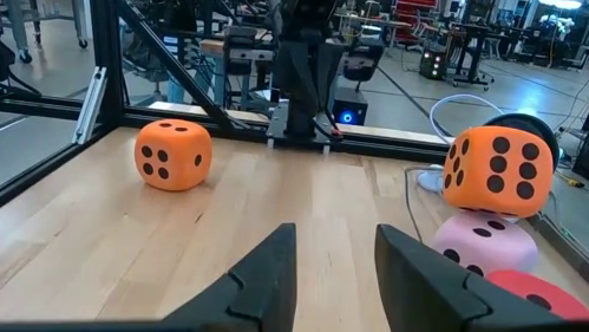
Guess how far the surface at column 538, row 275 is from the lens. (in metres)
approx. 0.444 m
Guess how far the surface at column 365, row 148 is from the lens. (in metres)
approx. 0.744 m
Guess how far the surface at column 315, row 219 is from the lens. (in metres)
approx. 0.510 m
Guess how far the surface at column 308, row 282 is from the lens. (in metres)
approx. 0.392 m
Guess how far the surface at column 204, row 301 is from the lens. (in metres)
approx. 0.063 m
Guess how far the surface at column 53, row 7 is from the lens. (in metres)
approx. 4.830 m
